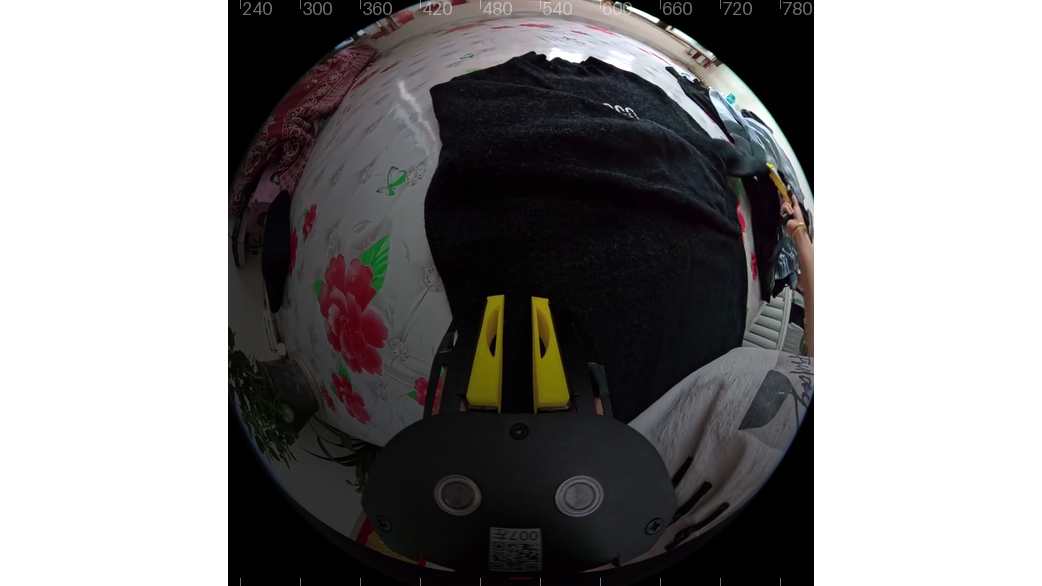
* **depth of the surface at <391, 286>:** 6.3in
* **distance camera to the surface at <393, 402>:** 7.0in
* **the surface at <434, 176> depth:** 5.5in
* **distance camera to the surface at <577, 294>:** 6.2in
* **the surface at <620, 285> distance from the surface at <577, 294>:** 1.9in
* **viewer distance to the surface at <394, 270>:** 6.2in
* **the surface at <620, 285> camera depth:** 6.2in
